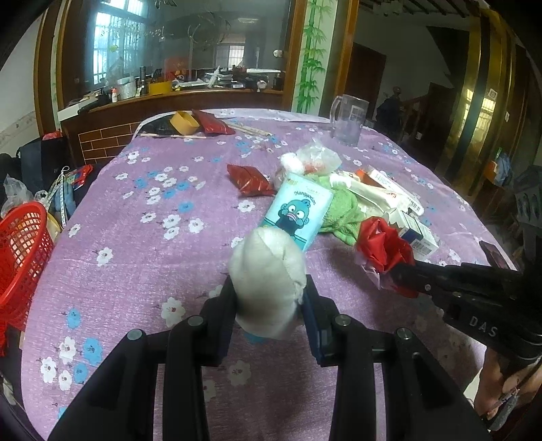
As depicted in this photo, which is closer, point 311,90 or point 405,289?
point 405,289

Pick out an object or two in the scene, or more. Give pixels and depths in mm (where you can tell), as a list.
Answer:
- glass mug [349,118]
- plastic bag [314,156]: 243 mm
- red basket [20,257]
- purple flowered tablecloth [152,244]: 203 mm
- grey-white sock [266,281]: 94 mm
- blue tissue pack [298,210]: 204 mm

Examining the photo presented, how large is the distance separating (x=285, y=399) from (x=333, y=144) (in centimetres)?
58.3

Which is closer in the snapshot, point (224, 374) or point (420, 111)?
point (224, 374)

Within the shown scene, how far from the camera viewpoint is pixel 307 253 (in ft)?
0.73

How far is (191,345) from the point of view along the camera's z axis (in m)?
0.06

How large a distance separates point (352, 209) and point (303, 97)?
3.238ft

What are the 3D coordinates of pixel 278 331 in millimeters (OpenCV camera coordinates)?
(5, 59, 107)

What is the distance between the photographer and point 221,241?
22.0 centimetres

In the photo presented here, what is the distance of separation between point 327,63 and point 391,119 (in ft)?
7.45

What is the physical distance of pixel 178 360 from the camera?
0.05 metres

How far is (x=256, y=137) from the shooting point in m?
0.48

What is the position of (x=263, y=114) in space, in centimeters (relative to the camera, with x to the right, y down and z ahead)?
(-2.2, -39.3, 65.9)

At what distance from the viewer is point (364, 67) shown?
3171 millimetres

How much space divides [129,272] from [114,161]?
0.965 ft

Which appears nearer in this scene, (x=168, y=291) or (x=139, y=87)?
(x=168, y=291)

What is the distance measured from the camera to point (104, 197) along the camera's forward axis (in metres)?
0.25

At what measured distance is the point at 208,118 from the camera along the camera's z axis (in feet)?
1.63
